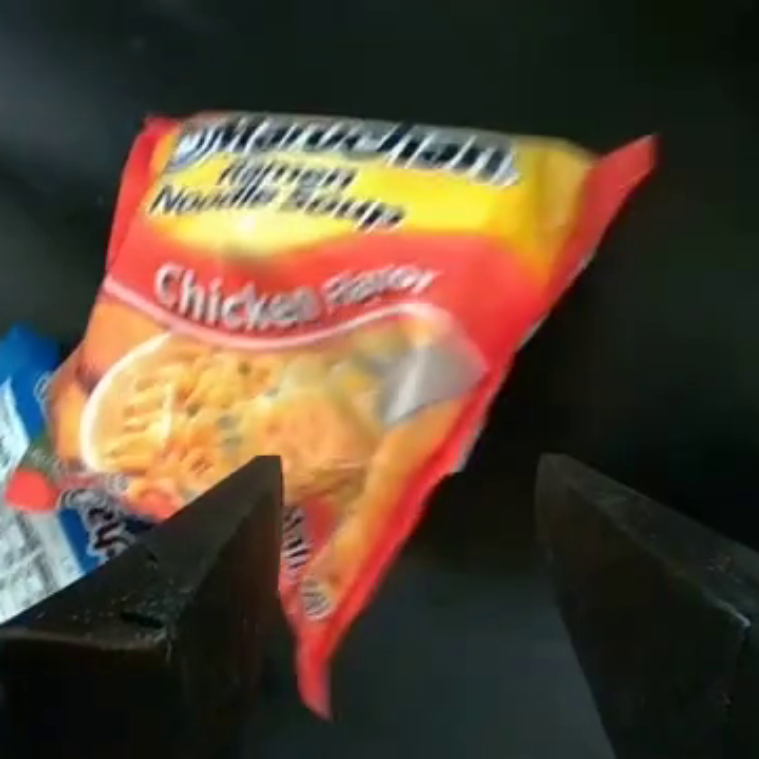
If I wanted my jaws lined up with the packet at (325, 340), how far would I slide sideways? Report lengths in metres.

0.018 m left.

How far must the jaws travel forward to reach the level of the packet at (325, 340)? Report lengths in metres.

0.039 m.

